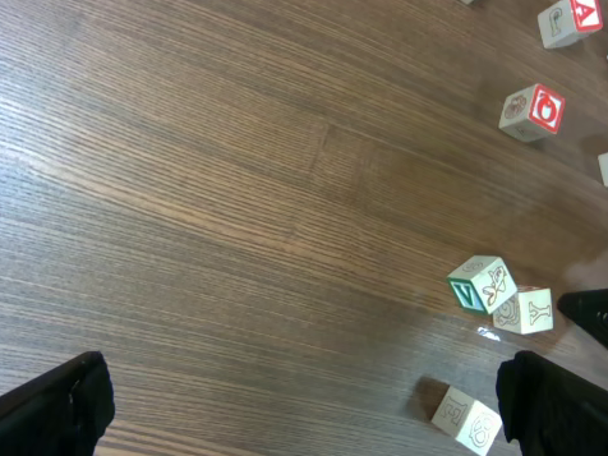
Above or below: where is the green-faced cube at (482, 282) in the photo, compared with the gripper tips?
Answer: above
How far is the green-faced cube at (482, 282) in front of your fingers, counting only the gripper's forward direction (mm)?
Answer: 168 millimetres
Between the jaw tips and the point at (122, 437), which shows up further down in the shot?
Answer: the point at (122, 437)
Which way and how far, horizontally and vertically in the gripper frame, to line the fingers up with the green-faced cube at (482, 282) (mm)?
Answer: right 118 millimetres, then down 87 millimetres
